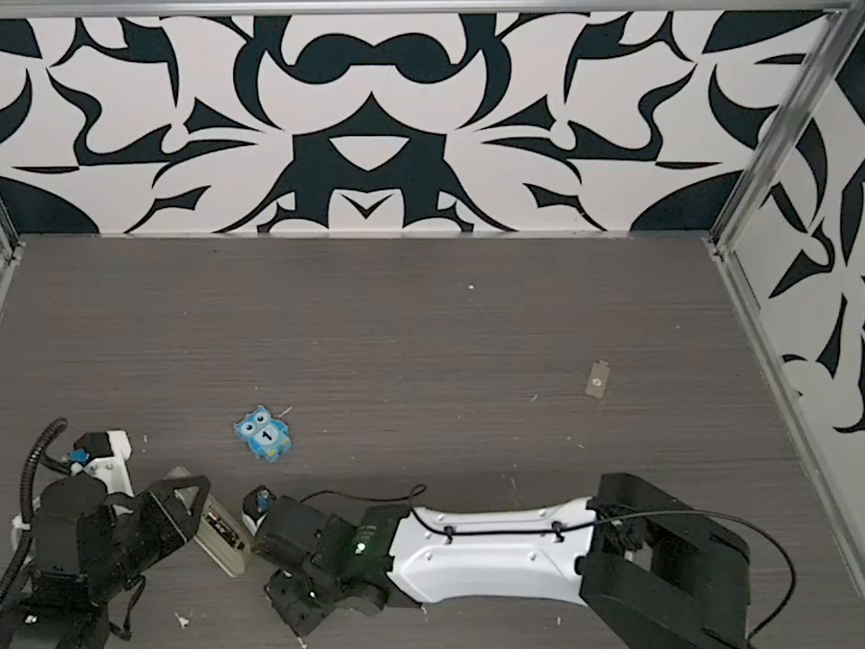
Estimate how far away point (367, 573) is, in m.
0.621
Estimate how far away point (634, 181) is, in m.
1.195
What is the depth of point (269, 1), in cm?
93.7
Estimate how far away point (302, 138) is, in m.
1.128
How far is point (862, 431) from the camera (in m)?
0.969
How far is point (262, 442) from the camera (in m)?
0.977
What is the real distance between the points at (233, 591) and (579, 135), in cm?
80.8
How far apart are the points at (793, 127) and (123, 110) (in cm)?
96.5
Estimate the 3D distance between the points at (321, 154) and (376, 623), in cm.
66.4
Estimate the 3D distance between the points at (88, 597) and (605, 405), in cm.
70.5
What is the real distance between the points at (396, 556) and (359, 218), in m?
0.727
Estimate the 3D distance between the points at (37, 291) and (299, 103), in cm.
51.6
